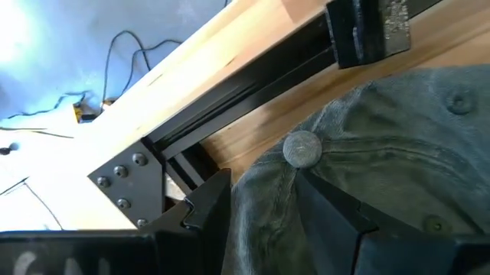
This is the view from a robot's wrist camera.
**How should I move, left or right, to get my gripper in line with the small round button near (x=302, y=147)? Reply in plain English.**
Right, that's it.

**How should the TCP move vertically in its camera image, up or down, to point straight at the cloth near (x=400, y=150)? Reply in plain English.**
Looks like up.

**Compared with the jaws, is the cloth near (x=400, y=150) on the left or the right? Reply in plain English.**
Looks like right.

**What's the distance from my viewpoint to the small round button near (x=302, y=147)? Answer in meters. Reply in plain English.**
Close to 0.103 meters.

